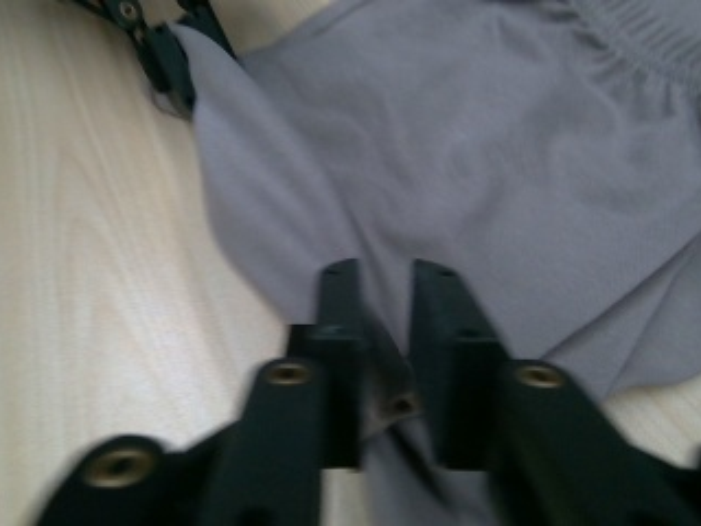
(1) Is the grey cloth at pixel (487, 176) less than 8.8 cm from the camera?
Solution: Nope
(2) Report the depth value at the spot at (555, 90).
Solution: Around 21.1 cm
(3) Is distance camera to the spot at (266, 474) smaller than 10 cm?
Solution: Yep
(4) quick check: the spot at (500, 430) or the spot at (548, 358) closer to cam?
Solution: The spot at (500, 430)
(5) For this image, determine the depth of the spot at (20, 250).
Solution: Around 18.0 cm
